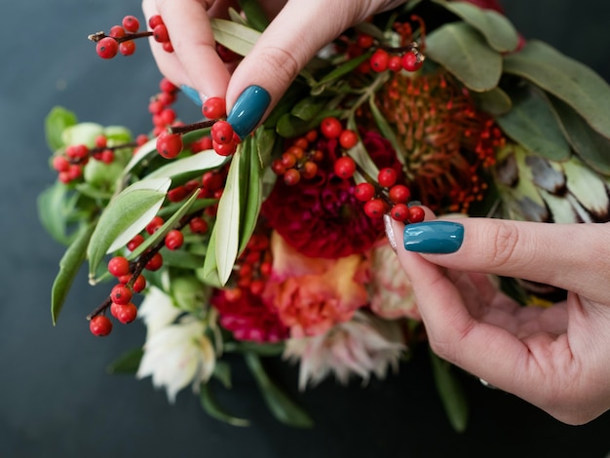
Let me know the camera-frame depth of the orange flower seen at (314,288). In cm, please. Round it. Around 32 centimeters.
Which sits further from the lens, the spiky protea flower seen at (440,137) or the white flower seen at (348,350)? the white flower
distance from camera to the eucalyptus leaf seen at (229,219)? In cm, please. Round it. It's 26 centimeters away.
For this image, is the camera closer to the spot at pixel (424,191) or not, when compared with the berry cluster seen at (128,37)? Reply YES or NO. NO
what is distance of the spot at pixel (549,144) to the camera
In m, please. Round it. That's 0.30 meters.
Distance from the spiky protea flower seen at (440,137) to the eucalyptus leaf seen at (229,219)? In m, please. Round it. ~0.09 meters
